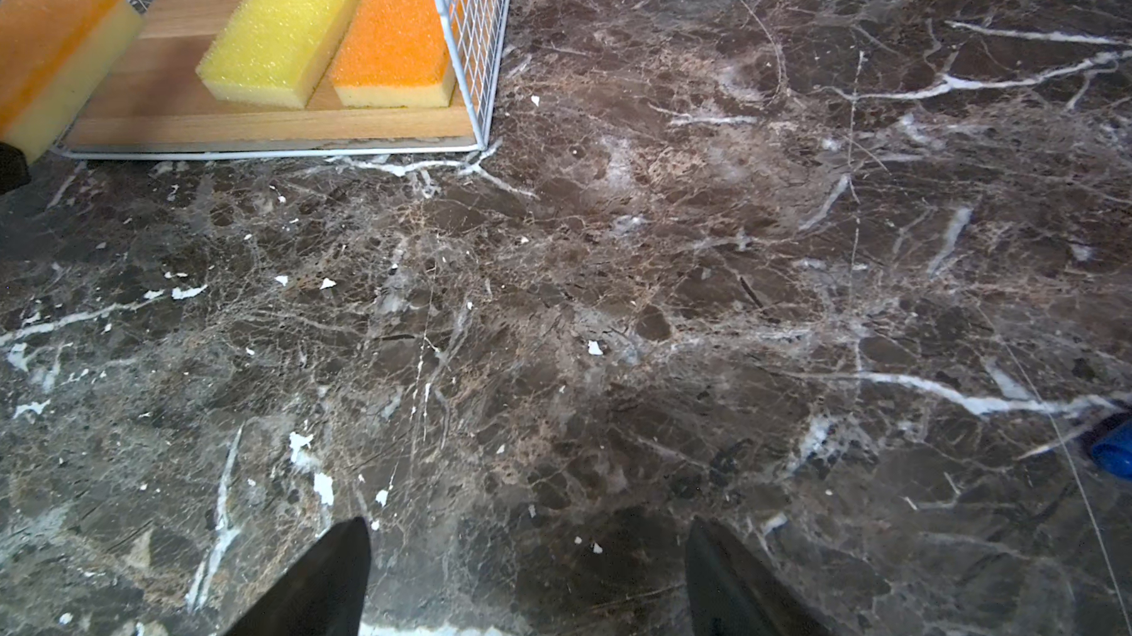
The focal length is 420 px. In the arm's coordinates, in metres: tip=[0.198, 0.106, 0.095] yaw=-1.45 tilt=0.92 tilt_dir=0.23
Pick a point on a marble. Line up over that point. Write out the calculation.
Marble: at (799, 197)
Going straight down, the gripper lands at: (549, 532)
Gap right in the picture ≈ 0.136 m
Gap up in the picture ≈ 0.146 m
Picture right, in the arm's axes = (cos(yaw), sin(yaw)) = (cos(-1.45), sin(-1.45)) = (0.121, -0.993)
Picture up, in the arm's axes = (-sin(yaw), cos(yaw)) = (0.993, 0.121)
Move = gap right × picture right + gap up × picture up = 0.136 × (0.121, -0.993) + 0.146 × (0.993, 0.121) = (0.161, -0.117) m
Goal = tip + move = (0.198, 0.106) + (0.161, -0.117) = (0.359, -0.011) m
Distance to move = √(0.161² + (-0.117)²) = 0.199 m
Lined up already (within 0.02 m)? 0.199 ≥ 0.02, so no
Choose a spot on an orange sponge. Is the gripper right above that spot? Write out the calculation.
Orange sponge: at (392, 68)
Going straight down, the gripper lands at: (549, 532)
Gap right in the picture ≈ -0.082 m
Gap up in the picture ≈ 0.228 m
Picture right, in the arm's axes = (cos(yaw), sin(yaw)) = (cos(-1.45), sin(-1.45)) = (0.121, -0.993)
Picture up, in the arm's axes = (-sin(yaw), cos(yaw)) = (0.993, 0.121)
Move = gap right × picture right + gap up × picture up = -0.082 × (0.121, -0.993) + 0.228 × (0.993, 0.121) = (0.216, 0.109) m
Goal = tip + move = (0.198, 0.106) + (0.216, 0.109) = (0.414, 0.215) m
Distance to move = √(0.216² + 0.109²) = 0.242 m
Lined up (within 0.02 m)? 0.242 ≥ 0.02, so no
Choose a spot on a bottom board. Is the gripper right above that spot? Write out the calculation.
Bottom board: at (148, 110)
Going straight down, the gripper lands at: (549, 532)
Gap right in the picture ≈ -0.267 m
Gap up in the picture ≈ 0.244 m
Picture right, in the arm's axes = (cos(yaw), sin(yaw)) = (cos(-1.45), sin(-1.45)) = (0.121, -0.993)
Picture up, in the arm's axes = (-sin(yaw), cos(yaw)) = (0.993, 0.121)
Move = gap right × picture right + gap up × picture up = -0.267 × (0.121, -0.993) + 0.244 × (0.993, 0.121) = (0.210, 0.295) m
Goal = tip + move = (0.198, 0.106) + (0.210, 0.295) = (0.408, 0.401) m
Distance to move = √(0.210² + 0.295²) = 0.362 m
Lined up (within 0.02 m)? 0.362 ≥ 0.02, so no
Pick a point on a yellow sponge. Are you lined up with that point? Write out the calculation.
Yellow sponge: at (266, 61)
Going straight down, the gripper lands at: (549, 532)
Gap right in the picture ≈ -0.165 m
Gap up in the picture ≈ 0.248 m
Picture right, in the arm's axes = (cos(yaw), sin(yaw)) = (cos(-1.45), sin(-1.45)) = (0.121, -0.993)
Picture up, in the arm's axes = (-sin(yaw), cos(yaw)) = (0.993, 0.121)
Move = gap right × picture right + gap up × picture up = -0.165 × (0.121, -0.993) + 0.248 × (0.993, 0.121) = (0.226, 0.194) m
Goal = tip + move = (0.198, 0.106) + (0.226, 0.194) = (0.424, 0.300) m
Distance to move = √(0.226² + 0.194²) = 0.298 m
Lined up (within 0.02 m)? 0.298 ≥ 0.02, so no
